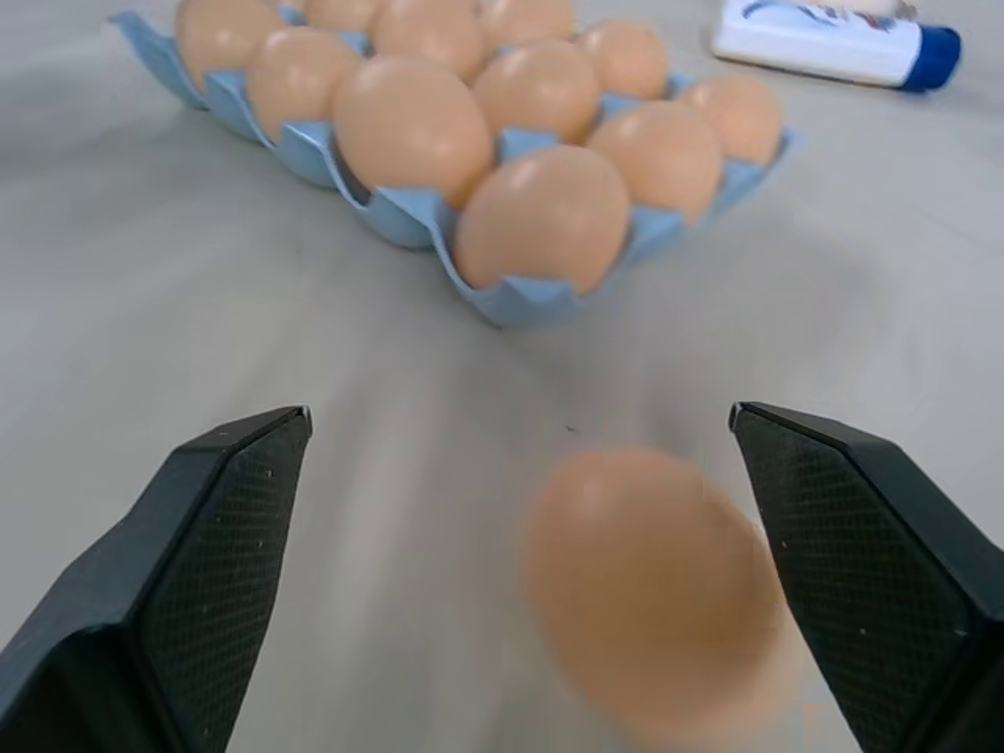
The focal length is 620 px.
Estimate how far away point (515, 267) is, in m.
0.161
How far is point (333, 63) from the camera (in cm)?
20.0
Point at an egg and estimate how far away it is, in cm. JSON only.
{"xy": [549, 218], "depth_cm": 15.7}
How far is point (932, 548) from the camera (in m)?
0.060
